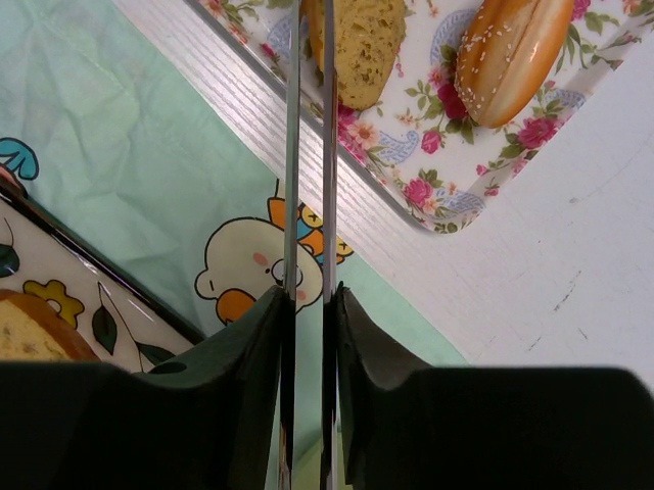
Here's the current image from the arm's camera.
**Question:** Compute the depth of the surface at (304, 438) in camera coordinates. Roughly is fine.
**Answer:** Close to 26 cm.

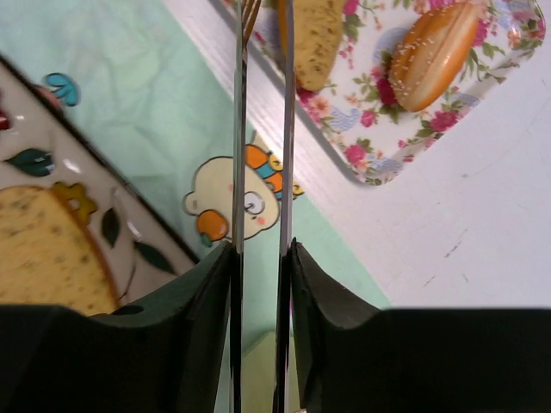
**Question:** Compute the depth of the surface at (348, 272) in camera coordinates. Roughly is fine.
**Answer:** Close to 29 cm.

